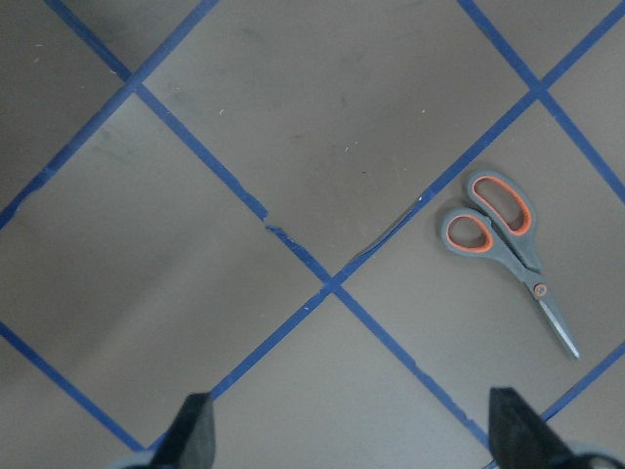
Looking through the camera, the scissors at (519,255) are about 395 millimetres away.
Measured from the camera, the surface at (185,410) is 131 millimetres away.
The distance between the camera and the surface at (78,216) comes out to 386 millimetres.
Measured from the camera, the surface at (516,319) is 411 millimetres away.
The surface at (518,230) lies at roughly 395 millimetres from the camera.
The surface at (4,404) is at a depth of 413 millimetres.
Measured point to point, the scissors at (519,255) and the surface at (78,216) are 381 millimetres apart.
